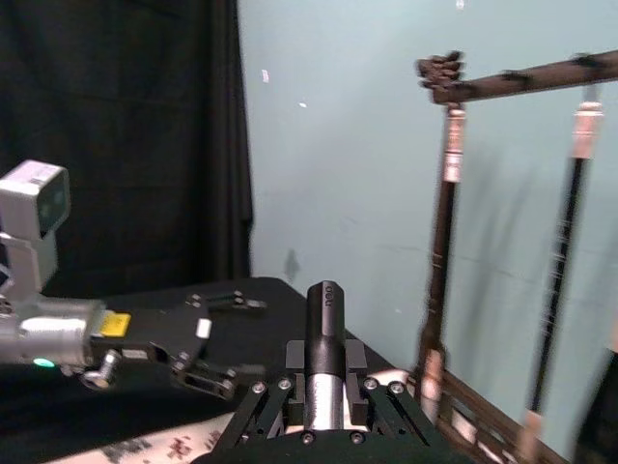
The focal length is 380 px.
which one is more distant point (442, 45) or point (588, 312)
point (442, 45)
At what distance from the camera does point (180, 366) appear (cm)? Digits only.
29.5
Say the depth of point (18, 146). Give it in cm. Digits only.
69.0
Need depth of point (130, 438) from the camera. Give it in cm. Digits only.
36.0
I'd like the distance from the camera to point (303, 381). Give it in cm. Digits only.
14.8
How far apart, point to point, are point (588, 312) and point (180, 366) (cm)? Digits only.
33.7
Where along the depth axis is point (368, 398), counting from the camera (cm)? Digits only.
14.2
